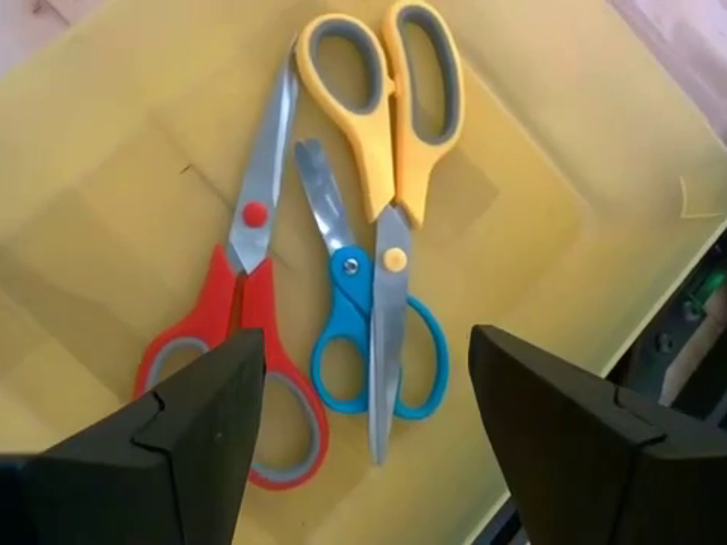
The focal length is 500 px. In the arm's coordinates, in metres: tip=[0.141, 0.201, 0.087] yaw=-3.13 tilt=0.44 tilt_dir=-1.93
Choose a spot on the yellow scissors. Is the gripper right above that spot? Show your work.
Yellow scissors: pixel (388, 106)
Spot straight below the gripper: (317, 323)
Offset right in the image ~ 0.030 m
Offset up in the image ~ 0.095 m
Image right, in the arm's axes = (cos(yaw), sin(yaw)) = (cos(-3.13), sin(-3.13)) = (-1.000, -0.012)
Image up, in the arm's axes = (-sin(yaw), cos(yaw)) = (0.012, -1.000)
Move = offset right * image right + offset up * image up = 0.030 * (-1.000, -0.012) + 0.095 * (0.012, -1.000) = (-0.029, -0.095) m
Goal = tip + move = (0.141, 0.201) + (-0.029, -0.095) = (0.112, 0.106) m
Length of the move = sqrt((-0.029)**2 + (-0.095)**2) = 0.099 m
Lined up (within 0.02 m)? 0.099 >= 0.02, so no
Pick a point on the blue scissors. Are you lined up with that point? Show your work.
Blue scissors: pixel (358, 326)
Spot straight below the gripper: (317, 323)
Offset right in the image ~ 0.015 m
Offset up in the image ~ 0.000 m
Image right, in the arm's axes = (cos(yaw), sin(yaw)) = (cos(-3.13), sin(-3.13)) = (-1.000, -0.012)
Image up, in the arm's axes = (-sin(yaw), cos(yaw)) = (0.012, -1.000)
Move = offset right * image right + offset up * image up = 0.015 * (-1.000, -0.012) + 0.000 * (0.012, -1.000) = (-0.015, 0.000) m
Goal = tip + move = (0.141, 0.201) + (-0.015, 0.000) = (0.126, 0.201) m
Length of the move = sqrt((-0.015)**2 + 0.000**2) = 0.015 m
Lined up (within 0.02 m)? 0.015 < 0.02, so yes
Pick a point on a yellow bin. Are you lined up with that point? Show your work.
Yellow bin: pixel (47, 182)
Spot straight below the gripper: (317, 323)
Offset right in the image ~ -0.105 m
Offset up in the image ~ 0.054 m
Image right, in the arm's axes = (cos(yaw), sin(yaw)) = (cos(-3.13), sin(-3.13)) = (-1.000, -0.012)
Image up, in the arm's axes = (-sin(yaw), cos(yaw)) = (0.012, -1.000)
Move = offset right * image right + offset up * image up = -0.105 * (-1.000, -0.012) + 0.054 * (0.012, -1.000) = (0.106, -0.053) m
Goal = tip + move = (0.141, 0.201) + (0.106, -0.053) = (0.247, 0.148) m
Length of the move = sqrt(0.106**2 + (-0.053)**2) = 0.119 m
Lined up (within 0.02 m)? 0.119 >= 0.02, so no
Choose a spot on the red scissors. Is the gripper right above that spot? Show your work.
Red scissors: pixel (261, 311)
Spot straight below the gripper: (317, 323)
Offset right in the image ~ -0.024 m
Offset up in the image ~ 0.006 m
Image right, in the arm's axes = (cos(yaw), sin(yaw)) = (cos(-3.13), sin(-3.13)) = (-1.000, -0.012)
Image up, in the arm's axes = (-sin(yaw), cos(yaw)) = (0.012, -1.000)
Move = offset right * image right + offset up * image up = -0.024 * (-1.000, -0.012) + 0.006 * (0.012, -1.000) = (0.024, -0.006) m
Goal = tip + move = (0.141, 0.201) + (0.024, -0.006) = (0.165, 0.195) m
Length of the move = sqrt(0.024**2 + (-0.006)**2) = 0.025 m
Lined up (within 0.02 m)? 0.025 >= 0.02, so no
